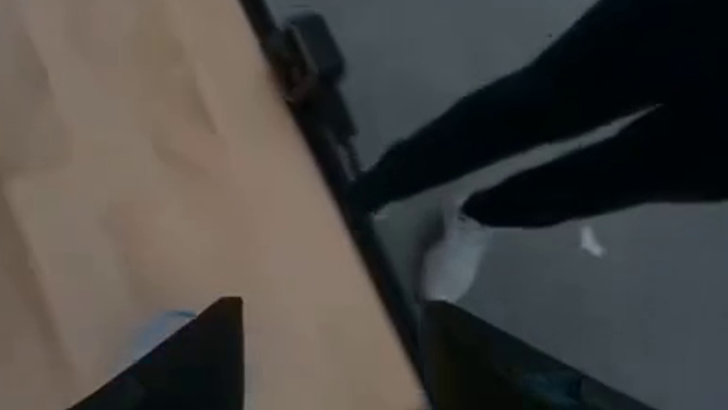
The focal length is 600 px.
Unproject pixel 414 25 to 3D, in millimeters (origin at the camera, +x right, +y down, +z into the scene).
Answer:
(117, -440, 1516)

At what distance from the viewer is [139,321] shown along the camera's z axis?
0.34 m

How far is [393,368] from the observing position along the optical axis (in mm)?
403

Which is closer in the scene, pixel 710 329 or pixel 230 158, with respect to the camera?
pixel 230 158

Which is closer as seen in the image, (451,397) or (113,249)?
(451,397)

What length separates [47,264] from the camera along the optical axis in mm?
330

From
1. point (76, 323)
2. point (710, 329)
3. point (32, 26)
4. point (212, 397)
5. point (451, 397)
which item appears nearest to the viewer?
point (212, 397)

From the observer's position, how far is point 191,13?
0.42 m

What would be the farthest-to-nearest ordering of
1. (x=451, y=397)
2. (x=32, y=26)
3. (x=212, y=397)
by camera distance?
1. (x=32, y=26)
2. (x=451, y=397)
3. (x=212, y=397)

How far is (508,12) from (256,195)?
4.698ft

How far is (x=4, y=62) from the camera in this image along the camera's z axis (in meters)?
0.36

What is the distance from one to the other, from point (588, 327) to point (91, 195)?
1271 millimetres

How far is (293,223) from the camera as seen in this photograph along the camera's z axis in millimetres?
406

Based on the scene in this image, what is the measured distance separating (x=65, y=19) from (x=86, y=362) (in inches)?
8.89

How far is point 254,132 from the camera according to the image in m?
0.41

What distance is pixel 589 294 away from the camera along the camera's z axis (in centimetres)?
143.0

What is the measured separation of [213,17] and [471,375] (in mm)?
399

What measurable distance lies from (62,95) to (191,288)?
0.490 ft

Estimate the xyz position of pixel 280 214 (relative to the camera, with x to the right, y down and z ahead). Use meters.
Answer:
(-0.057, 0.006, 0.404)

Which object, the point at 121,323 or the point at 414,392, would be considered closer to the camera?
the point at 121,323

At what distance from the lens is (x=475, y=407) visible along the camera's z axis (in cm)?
8.5

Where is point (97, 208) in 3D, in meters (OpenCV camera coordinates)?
(-0.164, 0.002, 0.352)

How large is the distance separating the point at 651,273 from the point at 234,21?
1.38 meters
